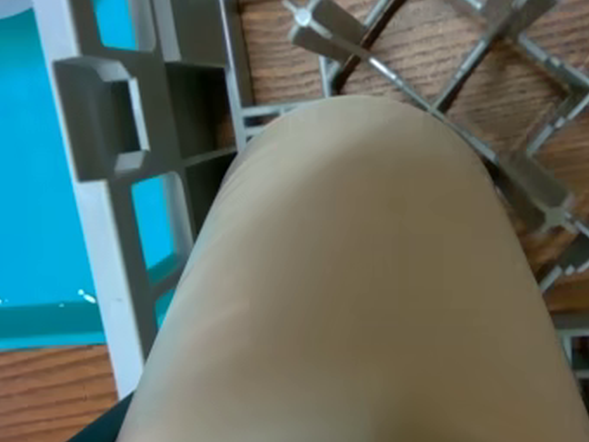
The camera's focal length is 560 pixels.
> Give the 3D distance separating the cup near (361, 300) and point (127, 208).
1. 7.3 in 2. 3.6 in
2
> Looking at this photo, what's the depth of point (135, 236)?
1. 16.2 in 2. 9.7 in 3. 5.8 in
3
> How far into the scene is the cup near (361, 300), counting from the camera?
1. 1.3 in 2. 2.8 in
2
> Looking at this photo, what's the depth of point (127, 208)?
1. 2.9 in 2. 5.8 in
2
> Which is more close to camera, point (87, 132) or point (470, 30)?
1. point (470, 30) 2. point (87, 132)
2
